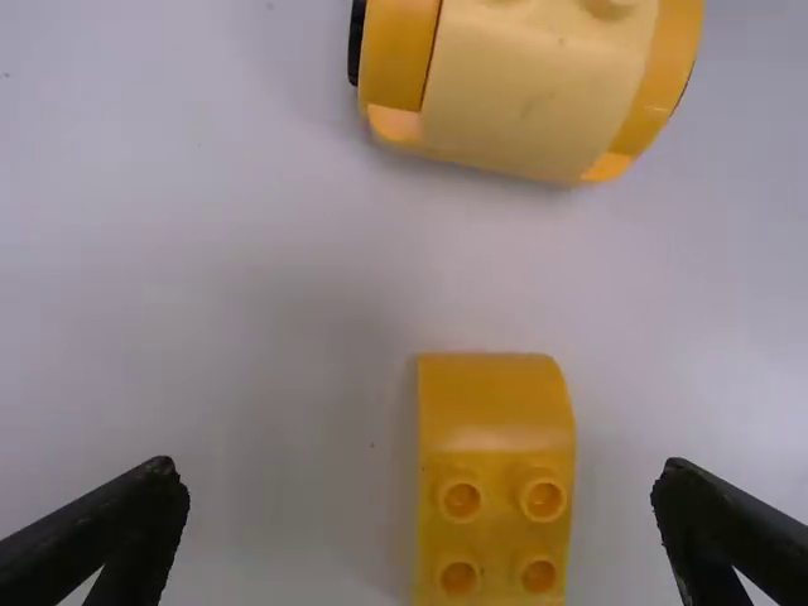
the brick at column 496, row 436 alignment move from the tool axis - right by 16 mm and up by 8 mm
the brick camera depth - 96 mm
